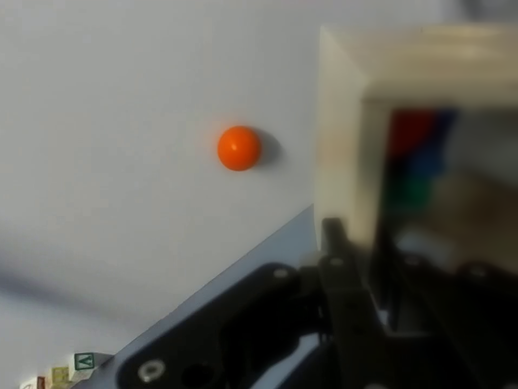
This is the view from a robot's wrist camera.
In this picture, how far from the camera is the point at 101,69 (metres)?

Roughly 0.379 m

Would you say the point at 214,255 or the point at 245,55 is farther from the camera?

The point at 214,255

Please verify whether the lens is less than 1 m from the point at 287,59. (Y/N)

Y

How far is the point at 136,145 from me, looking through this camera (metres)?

Roughly 0.448 m

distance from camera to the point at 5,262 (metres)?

Roughly 0.494 m

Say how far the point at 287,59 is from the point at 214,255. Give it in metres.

Roughly 0.322 m

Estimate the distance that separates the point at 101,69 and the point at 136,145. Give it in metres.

Roughly 0.094 m

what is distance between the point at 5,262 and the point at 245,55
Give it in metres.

Roughly 0.374 m

